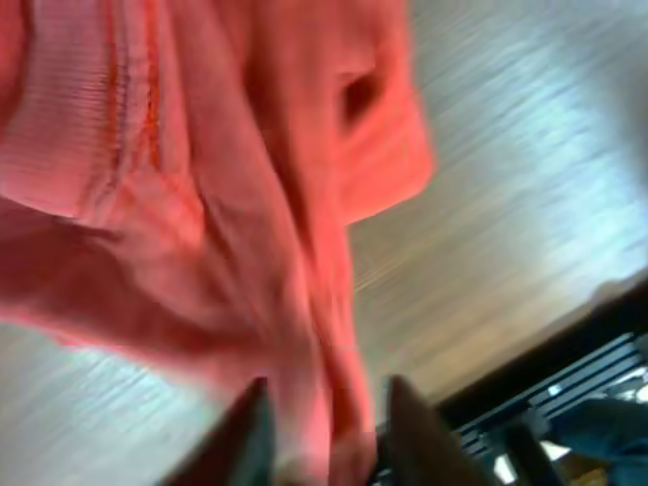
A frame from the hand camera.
How far off is the point at (x=647, y=281) from whoever took this picture?
28.7 centimetres
Estimate depth: the point at (x=317, y=151).
17.4 centimetres
Which is more close to camera, the point at (x=463, y=211) or the point at (x=276, y=142)?
the point at (x=276, y=142)
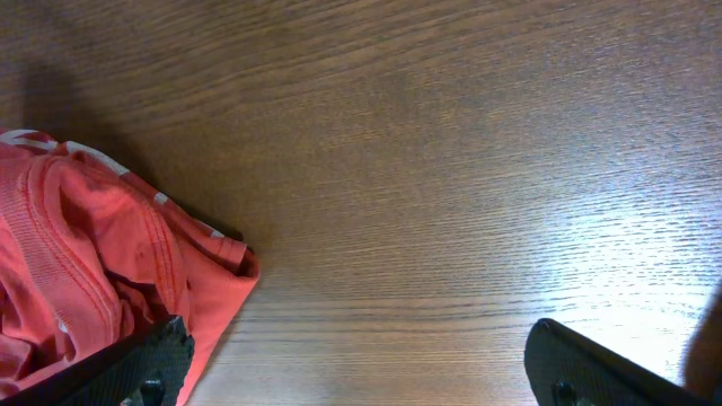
How far off is the point at (x=569, y=360) from whoever took this picture?
7.8 centimetres
Estimate depth: the point at (x=704, y=345).
21.1 centimetres
Which is more close to camera, the point at (x=19, y=115) or the point at (x=210, y=18)?
the point at (x=210, y=18)
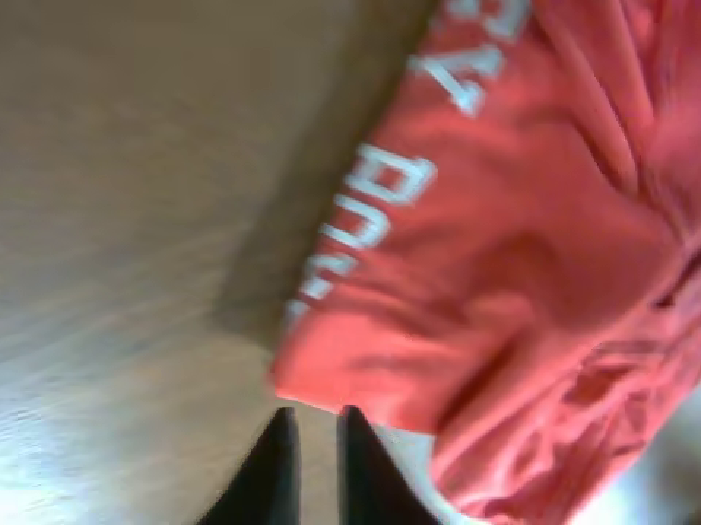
How far off is the point at (x=535, y=126) from whoever took this picture?
16.4 centimetres
Estimate depth: the point at (x=21, y=184).
16.5 centimetres
